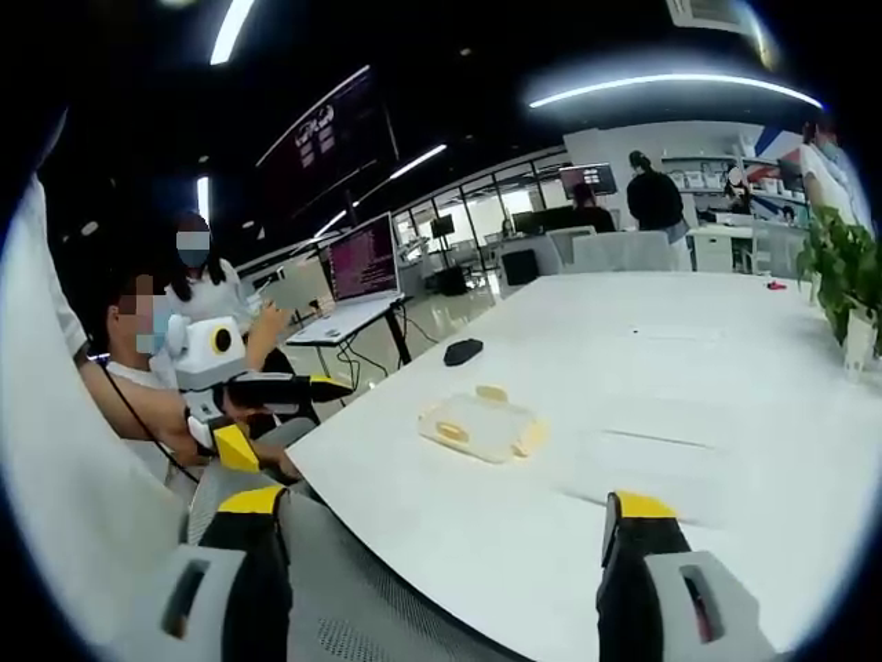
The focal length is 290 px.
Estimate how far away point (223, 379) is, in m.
0.23
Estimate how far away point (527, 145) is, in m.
4.21
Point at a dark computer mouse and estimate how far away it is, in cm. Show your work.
Pixel: (458, 352)
Edges: (443, 360), (480, 342)
Span in pixels = sqrt((480 - 443)**2 + (360 - 342)**2) = 41 px
Actual span ~ 9.8 cm
Distance = focal length * actual span / span in pixels = 290 * 9.8 / 41 = 69.3 cm
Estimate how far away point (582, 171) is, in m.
2.38
